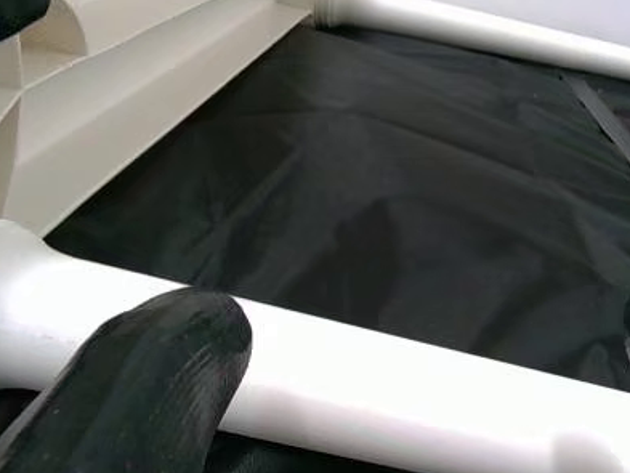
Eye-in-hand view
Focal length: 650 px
> Report the depth difference of pixel (x=210, y=202) with respect to pixel (x=279, y=263). Use centimetres.
Around 3.3cm.
> What's nearer the camera in this picture, pixel (x=157, y=199) or pixel (x=290, y=37)?
Pixel (x=157, y=199).
> how far behind pixel (x=234, y=143), depth-wise, is pixel (x=582, y=76), in centimetres?
Around 23.4cm.
> Report the point-to-point distance between pixel (x=582, y=76) and pixel (x=563, y=93). Use centimetres.
Around 7.6cm.
